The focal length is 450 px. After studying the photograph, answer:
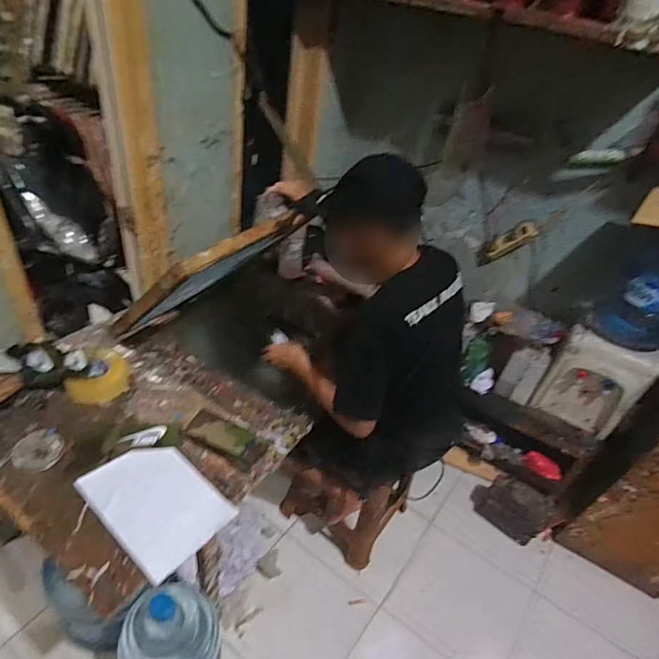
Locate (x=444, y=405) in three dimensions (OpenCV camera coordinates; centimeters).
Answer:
(29.0, 21.1, 118.4)

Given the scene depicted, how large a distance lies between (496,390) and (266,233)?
115.0cm

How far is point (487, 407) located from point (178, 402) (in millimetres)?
1259

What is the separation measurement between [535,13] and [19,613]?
2.346m

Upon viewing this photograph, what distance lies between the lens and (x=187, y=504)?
894mm

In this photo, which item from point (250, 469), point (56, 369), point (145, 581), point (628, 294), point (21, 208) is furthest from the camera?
point (21, 208)

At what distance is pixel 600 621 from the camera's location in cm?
156.3

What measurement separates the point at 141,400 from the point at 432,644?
3.857 feet

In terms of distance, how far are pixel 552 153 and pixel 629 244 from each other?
16.43 inches

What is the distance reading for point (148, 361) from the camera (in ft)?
4.045

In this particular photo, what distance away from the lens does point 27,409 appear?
1028mm

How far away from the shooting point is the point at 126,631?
3.059 feet

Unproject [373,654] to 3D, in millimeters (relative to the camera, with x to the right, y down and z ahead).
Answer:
(134, 1013, 1273)

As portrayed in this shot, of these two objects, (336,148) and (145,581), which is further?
(336,148)

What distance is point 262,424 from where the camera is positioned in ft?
3.655

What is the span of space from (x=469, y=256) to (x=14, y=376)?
180.6 centimetres

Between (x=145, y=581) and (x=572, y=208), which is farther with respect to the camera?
(x=572, y=208)

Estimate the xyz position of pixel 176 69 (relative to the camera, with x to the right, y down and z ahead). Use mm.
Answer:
(-423, -680, 1317)

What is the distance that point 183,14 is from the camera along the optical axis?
1.289m

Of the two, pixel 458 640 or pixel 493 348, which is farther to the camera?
pixel 493 348

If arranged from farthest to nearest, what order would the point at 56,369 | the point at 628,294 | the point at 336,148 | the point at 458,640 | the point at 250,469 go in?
the point at 336,148, the point at 628,294, the point at 458,640, the point at 56,369, the point at 250,469

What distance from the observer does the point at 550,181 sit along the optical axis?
1.870 metres

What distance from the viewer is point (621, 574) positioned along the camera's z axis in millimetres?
1578
